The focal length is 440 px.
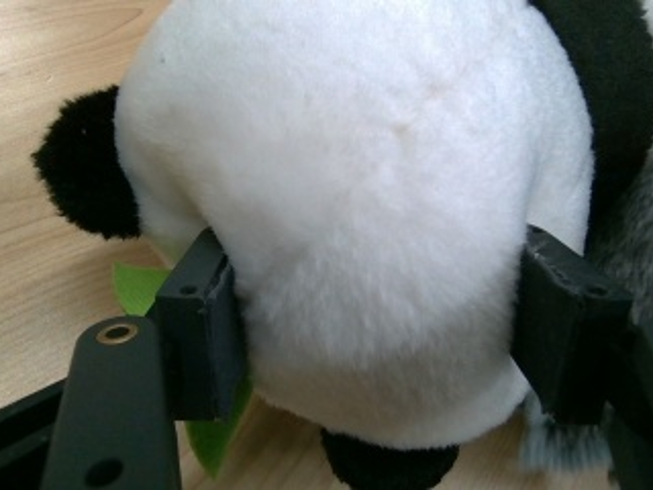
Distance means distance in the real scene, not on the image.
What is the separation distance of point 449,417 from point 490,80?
0.224 feet

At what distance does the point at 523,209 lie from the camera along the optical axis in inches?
3.27

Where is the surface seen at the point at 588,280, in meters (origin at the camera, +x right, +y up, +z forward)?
(0.042, -0.006, 0.071)

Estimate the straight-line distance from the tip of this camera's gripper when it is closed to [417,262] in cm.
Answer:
3.8

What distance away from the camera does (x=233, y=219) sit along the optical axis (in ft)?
0.266

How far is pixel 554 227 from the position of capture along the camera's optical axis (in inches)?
3.82

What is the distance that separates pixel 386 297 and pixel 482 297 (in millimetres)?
18

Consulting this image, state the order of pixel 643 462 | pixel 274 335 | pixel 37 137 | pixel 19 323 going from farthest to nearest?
pixel 37 137 → pixel 19 323 → pixel 274 335 → pixel 643 462

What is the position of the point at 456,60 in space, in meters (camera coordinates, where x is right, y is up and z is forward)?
(0.023, 0.033, 0.079)

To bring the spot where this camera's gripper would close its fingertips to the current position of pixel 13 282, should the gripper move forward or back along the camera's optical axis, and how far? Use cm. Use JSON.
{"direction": "forward", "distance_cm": 2.0}

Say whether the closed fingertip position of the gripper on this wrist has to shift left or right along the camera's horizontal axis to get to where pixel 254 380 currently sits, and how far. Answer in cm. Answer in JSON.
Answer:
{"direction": "left", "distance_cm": 2.5}

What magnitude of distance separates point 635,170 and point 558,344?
89 mm

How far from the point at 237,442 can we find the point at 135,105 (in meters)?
0.099

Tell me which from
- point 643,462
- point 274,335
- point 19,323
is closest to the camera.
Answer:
point 643,462

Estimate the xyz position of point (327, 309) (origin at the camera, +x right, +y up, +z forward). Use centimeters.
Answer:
(0.0, -1.1, 7.8)

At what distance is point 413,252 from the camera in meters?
0.075

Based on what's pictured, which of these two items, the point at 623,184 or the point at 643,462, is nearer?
the point at 643,462

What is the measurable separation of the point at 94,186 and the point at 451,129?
96 millimetres

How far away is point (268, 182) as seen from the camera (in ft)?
0.251

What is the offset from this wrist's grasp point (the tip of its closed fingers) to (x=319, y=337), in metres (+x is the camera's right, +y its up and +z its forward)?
(-0.011, -0.010, -0.032)

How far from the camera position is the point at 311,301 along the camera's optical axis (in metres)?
0.079

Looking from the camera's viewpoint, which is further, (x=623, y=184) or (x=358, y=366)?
(x=623, y=184)

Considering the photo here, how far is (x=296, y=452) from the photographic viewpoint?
13.7 cm

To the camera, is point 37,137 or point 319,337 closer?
point 319,337

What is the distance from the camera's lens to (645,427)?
0.061m

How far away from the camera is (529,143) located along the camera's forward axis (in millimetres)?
83

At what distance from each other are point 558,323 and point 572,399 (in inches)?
0.49
